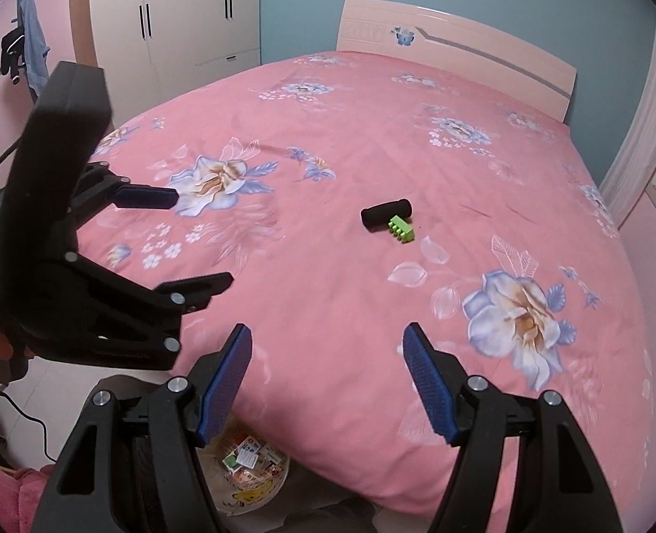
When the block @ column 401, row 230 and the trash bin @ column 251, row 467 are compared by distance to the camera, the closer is the block.
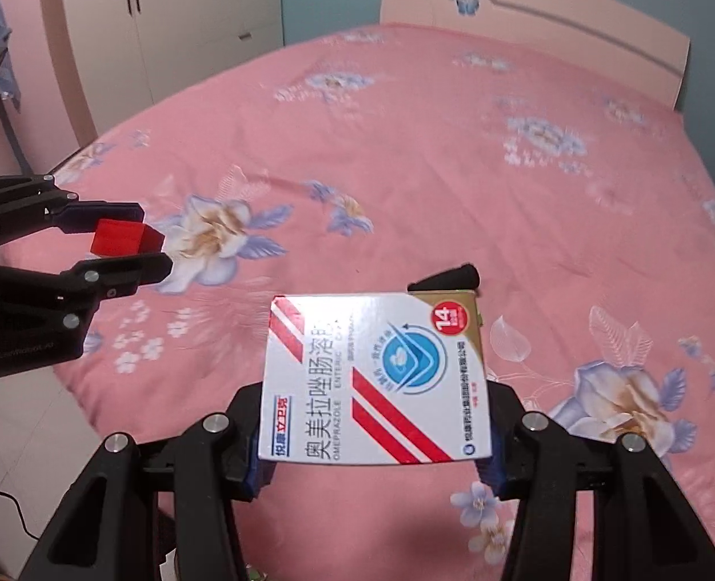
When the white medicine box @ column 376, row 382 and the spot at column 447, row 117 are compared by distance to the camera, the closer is the white medicine box @ column 376, row 382.
